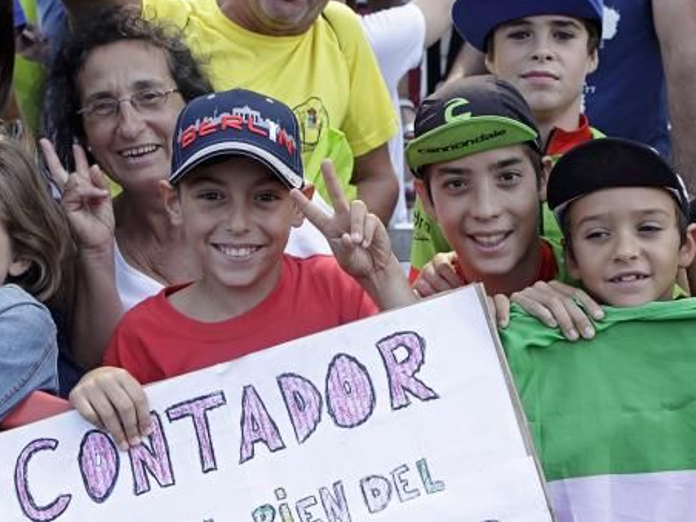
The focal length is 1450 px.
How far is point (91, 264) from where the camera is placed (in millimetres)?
3155

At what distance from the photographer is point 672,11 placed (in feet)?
14.3

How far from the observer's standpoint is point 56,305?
10.1 ft

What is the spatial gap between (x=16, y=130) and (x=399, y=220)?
325 centimetres

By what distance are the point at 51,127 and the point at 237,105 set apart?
0.83m

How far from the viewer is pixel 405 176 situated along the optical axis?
7.34m

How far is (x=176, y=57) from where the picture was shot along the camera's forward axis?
3429 millimetres

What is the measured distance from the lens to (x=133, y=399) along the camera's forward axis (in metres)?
2.67

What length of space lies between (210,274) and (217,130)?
31 centimetres

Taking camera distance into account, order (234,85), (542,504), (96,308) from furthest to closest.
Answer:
(234,85)
(96,308)
(542,504)

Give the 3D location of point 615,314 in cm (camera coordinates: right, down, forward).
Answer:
(53, 11, 283)

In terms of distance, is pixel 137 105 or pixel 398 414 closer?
pixel 398 414

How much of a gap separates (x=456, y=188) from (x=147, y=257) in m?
0.72

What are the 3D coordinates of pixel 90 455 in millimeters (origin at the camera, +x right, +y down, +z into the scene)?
(-464, 352, 2705)

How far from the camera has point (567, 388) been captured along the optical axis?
2.80 meters

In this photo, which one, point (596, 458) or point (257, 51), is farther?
point (257, 51)

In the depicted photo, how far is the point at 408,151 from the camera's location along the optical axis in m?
3.24

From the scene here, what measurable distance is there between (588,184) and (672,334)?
14.6 inches

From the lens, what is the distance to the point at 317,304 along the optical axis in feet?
9.73

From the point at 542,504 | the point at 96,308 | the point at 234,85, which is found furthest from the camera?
the point at 234,85

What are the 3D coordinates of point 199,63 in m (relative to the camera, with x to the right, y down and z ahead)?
(-0.35, -0.47, 3.53)

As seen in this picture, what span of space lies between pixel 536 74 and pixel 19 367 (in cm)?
151

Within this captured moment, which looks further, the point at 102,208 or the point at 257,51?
the point at 257,51
